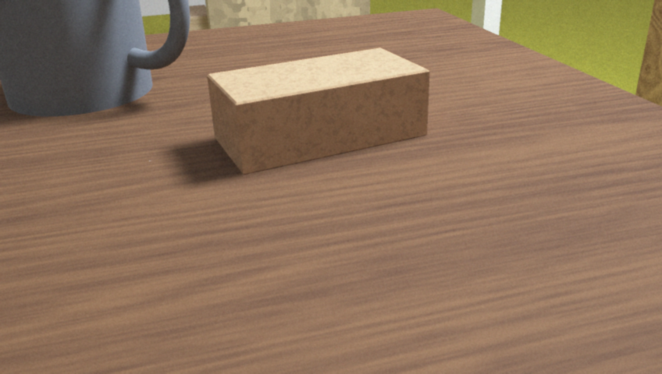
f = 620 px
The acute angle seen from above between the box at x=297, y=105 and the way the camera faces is 66 degrees.
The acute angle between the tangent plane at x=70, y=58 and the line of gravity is 1 degree.
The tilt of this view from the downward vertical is 63 degrees.
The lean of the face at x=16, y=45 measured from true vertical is 1 degree.
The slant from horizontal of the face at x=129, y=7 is 89 degrees.
